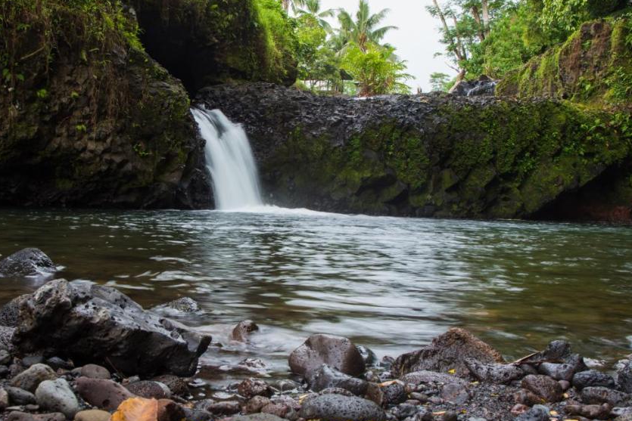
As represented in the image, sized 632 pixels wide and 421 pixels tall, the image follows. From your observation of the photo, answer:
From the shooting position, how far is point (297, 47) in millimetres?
25212

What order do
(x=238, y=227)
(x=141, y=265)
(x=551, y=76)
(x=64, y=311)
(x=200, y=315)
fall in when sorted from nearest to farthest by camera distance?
(x=64, y=311) < (x=200, y=315) < (x=141, y=265) < (x=238, y=227) < (x=551, y=76)

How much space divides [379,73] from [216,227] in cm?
2540

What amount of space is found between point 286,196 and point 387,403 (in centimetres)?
1369

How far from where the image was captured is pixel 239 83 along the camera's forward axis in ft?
59.0

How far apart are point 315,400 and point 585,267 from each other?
18.9 feet

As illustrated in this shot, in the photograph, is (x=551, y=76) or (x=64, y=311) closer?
(x=64, y=311)

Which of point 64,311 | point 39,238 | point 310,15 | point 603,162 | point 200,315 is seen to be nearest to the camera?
point 64,311

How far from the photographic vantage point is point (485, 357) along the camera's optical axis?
10.6 feet

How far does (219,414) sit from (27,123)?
10345 mm

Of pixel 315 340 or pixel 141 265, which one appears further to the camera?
pixel 141 265

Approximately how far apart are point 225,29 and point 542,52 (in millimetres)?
11729

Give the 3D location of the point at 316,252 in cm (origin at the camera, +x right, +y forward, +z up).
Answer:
(-1, 762, -54)

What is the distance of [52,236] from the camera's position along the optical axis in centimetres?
763

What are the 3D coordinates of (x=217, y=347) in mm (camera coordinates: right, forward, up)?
(-562, 3374, -781)

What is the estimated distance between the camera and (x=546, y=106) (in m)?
16.6

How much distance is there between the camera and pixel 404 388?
275 centimetres

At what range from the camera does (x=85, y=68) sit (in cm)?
1186

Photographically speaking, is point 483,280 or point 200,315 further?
point 483,280

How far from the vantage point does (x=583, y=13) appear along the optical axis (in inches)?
777

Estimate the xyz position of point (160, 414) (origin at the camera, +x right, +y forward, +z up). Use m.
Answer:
(-0.55, 2.08, -0.73)

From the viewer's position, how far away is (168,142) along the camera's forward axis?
12.8m

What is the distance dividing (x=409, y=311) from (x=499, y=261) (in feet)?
11.4
